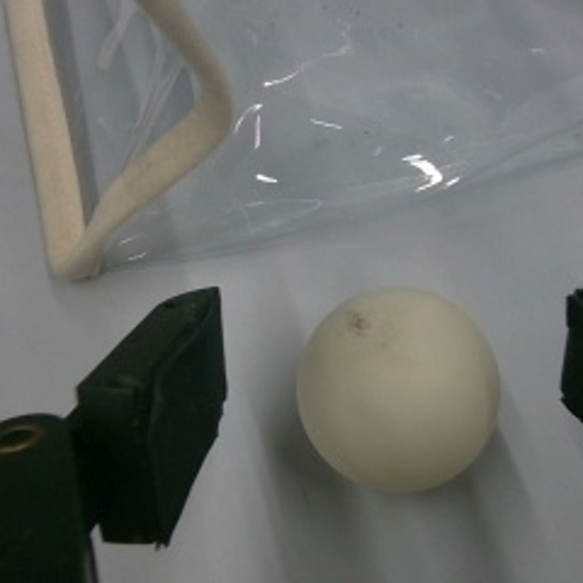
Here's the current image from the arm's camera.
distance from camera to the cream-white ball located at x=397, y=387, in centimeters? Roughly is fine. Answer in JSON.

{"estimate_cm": 9}

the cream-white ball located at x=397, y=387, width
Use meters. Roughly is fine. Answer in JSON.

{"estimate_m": 0.04}

